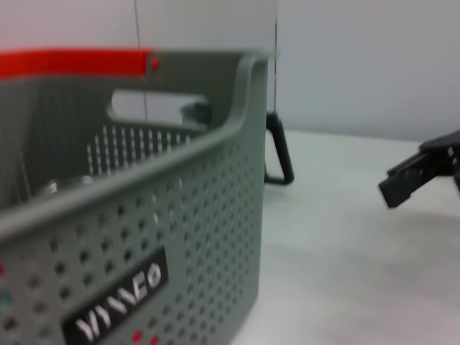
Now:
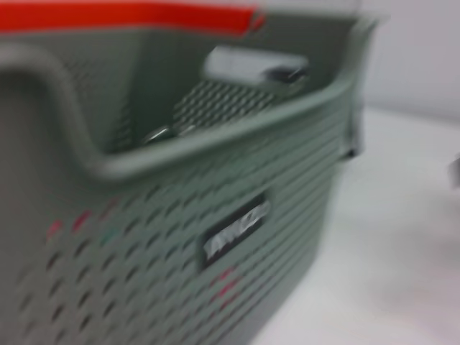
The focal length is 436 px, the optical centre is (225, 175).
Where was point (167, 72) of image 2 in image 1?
[67, 122]
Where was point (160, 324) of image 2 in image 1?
out of view
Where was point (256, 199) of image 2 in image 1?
[153, 255]
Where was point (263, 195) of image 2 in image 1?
[161, 249]
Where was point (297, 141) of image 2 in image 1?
[195, 184]
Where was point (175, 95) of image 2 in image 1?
[78, 146]
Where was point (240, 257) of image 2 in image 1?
[141, 326]
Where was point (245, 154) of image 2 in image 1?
[128, 208]
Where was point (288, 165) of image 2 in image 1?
[189, 211]
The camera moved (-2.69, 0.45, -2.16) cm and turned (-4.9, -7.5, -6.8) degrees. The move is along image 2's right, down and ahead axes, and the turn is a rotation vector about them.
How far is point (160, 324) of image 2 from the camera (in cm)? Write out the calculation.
Match in image 1: out of view, so can't triangulate
Depth ~ 20.0 cm
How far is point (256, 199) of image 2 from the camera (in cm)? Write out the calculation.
Match in image 1: (153, 255)
Lens distortion: small
With the camera's turn undone = (153, 255) rotated by (4.9, 7.5, 6.8) degrees = (205, 211)
Parallax in x = 205 - 256 = -51 px
Pixels from centre = 205 - 225 = -20 px
Depth = (focal length * move right - pixels from centre * move ahead) / parallax = (436 * (-2.69) - (-20) * (-2.16)) / (-51) = (-1172.84 - 43.2) / (-51) = -1216.04 / (-51) = 23.8 cm
